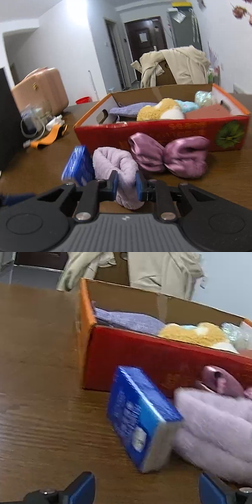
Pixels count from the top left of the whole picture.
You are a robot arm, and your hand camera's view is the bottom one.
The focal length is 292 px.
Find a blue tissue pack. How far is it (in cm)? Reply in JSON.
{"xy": [140, 417], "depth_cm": 21.4}
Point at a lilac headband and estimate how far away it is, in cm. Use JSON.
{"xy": [220, 434], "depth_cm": 22.5}
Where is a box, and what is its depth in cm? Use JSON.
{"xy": [189, 364], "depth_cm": 29.3}
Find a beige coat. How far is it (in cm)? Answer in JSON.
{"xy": [134, 255], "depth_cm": 101.2}
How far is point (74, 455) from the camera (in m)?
0.217
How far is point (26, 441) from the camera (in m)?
0.213
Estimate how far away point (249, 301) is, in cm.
131.5
